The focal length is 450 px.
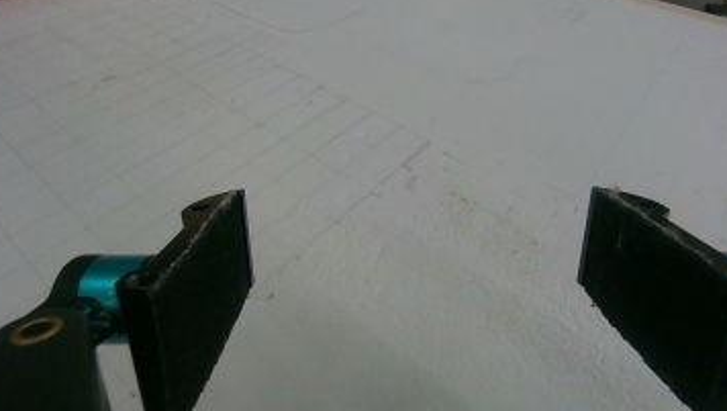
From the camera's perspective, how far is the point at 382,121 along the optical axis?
24.1 centimetres

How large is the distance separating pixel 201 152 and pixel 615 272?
0.193 m

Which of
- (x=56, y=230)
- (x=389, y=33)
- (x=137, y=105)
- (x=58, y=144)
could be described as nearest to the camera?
(x=56, y=230)

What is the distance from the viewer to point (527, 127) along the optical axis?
23.9 centimetres

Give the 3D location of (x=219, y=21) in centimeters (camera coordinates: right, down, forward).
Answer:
(-10.6, -13.5, 32.5)

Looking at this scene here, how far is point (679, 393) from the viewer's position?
2.92 inches

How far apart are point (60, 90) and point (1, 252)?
0.404ft

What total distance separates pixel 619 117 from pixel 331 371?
8.25 inches

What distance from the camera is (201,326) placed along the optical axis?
0.077m

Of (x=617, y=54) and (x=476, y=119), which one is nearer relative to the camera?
(x=476, y=119)

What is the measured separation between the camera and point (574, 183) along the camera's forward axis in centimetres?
20.9

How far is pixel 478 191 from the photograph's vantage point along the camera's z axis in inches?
8.09

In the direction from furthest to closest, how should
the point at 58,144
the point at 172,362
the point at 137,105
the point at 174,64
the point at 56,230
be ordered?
the point at 174,64 → the point at 137,105 → the point at 58,144 → the point at 56,230 → the point at 172,362

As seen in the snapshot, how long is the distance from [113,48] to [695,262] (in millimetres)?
337

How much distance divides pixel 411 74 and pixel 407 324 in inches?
6.69

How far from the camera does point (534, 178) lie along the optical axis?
0.211m

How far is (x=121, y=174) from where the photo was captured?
21.2cm

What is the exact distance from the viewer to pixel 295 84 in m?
0.266

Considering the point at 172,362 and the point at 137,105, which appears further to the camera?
the point at 137,105

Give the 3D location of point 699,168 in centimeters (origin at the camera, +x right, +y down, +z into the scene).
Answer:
(16.7, -1.8, 21.6)

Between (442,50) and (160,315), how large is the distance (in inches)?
10.82

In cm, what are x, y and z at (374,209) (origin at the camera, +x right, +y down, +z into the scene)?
(0.5, 0.2, 19.7)

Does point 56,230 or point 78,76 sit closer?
point 56,230
